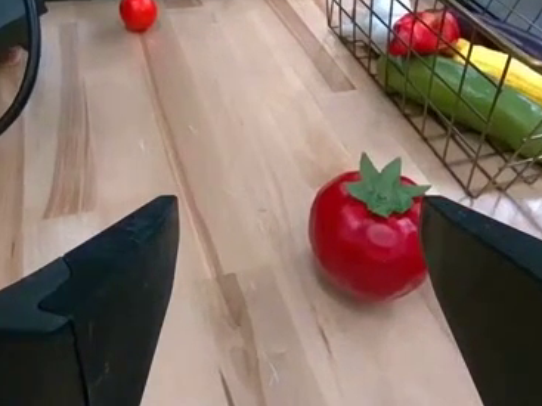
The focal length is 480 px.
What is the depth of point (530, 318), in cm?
7.3
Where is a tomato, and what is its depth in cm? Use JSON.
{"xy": [362, 231], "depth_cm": 23.0}
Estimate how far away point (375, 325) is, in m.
0.255
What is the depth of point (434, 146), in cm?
36.8
